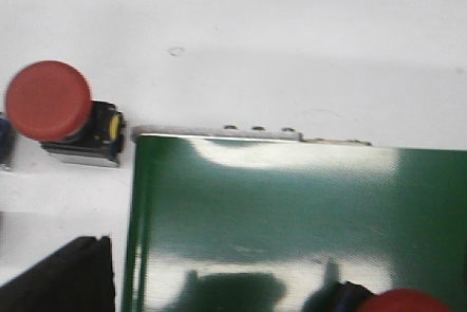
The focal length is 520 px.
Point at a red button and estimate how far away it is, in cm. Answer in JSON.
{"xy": [49, 103], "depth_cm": 23.5}
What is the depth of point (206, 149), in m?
0.24
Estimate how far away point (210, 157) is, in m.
0.24
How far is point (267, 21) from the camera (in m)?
0.34
